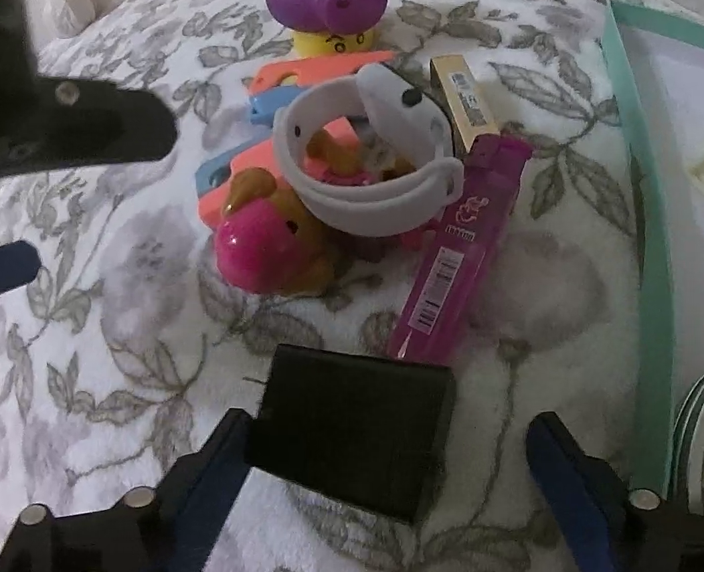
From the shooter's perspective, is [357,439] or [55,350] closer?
[357,439]

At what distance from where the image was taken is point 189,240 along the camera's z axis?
0.178 metres

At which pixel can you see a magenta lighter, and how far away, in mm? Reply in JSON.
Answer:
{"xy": [459, 246], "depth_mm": 121}

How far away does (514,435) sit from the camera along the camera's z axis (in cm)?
11.3

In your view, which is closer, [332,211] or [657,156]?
[332,211]

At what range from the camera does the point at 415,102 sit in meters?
0.103

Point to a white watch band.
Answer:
(373,156)

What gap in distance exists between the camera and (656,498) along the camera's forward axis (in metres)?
0.059

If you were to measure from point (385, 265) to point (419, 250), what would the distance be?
0.014 m

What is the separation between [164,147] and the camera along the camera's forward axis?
90 mm

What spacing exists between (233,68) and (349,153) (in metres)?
0.150

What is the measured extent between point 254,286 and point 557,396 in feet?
0.343

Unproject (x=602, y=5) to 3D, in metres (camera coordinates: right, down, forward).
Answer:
(0.164, -0.195, 0.193)

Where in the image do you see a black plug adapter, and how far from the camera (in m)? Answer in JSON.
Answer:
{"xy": [352, 432], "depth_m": 0.101}

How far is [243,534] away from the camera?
11.9 cm

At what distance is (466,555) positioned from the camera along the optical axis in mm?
101

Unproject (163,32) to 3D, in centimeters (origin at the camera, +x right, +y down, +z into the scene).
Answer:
(-18.6, -24.4, 31.2)

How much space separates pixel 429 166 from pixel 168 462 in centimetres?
13.8

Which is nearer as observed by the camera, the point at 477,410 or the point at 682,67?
the point at 477,410

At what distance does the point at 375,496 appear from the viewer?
0.093 m

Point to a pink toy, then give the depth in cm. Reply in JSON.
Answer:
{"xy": [259, 253], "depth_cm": 12.7}
